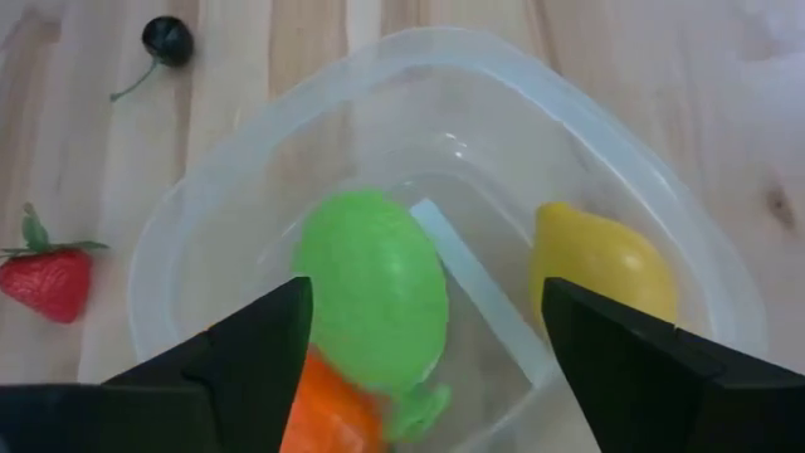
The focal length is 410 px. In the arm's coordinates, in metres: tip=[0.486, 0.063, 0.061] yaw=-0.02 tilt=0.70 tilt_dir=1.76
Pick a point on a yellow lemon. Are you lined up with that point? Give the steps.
Yellow lemon: at (604, 263)
Going straight down, the gripper lands at: (445, 304)
Gap right in the picture ≈ 0.049 m
Gap up in the picture ≈ 0.011 m
Picture right, in the arm's axes = (cos(yaw), sin(yaw)) = (cos(-0.02), sin(-0.02)) = (1.000, -0.020)
Picture up, in the arm's axes = (-sin(yaw), cos(yaw)) = (0.020, 1.000)
Move = gap right × picture right + gap up × picture up = 0.049 × (1.000, -0.020) + 0.011 × (0.020, 1.000) = (0.049, 0.010) m
Target = tip + move = (0.486, 0.063) + (0.049, 0.010) = (0.535, 0.073) m
Distance to move = √(0.049² + 0.010²) = 0.050 m
Lined up (within 0.02 m)? 0.050 ≥ 0.02, so no
